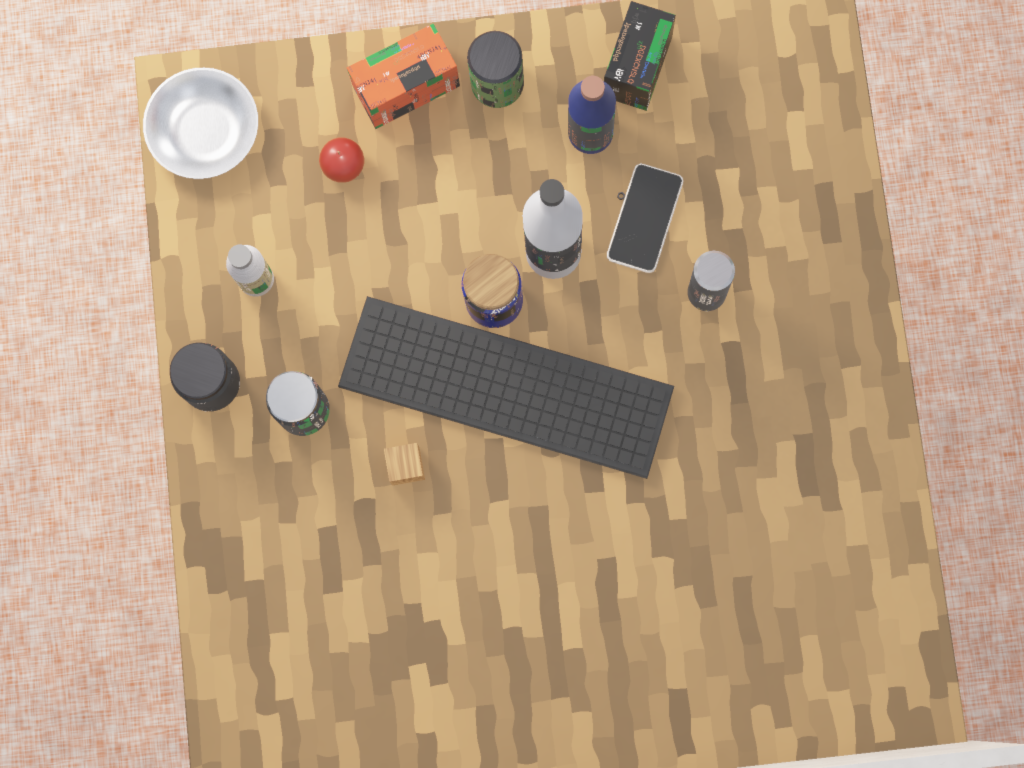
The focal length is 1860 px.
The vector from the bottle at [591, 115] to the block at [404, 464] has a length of 0.52 metres.
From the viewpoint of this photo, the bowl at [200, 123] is 2.58 metres away.
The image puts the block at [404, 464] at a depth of 2.45 metres.
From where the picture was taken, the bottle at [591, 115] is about 2.42 metres away.
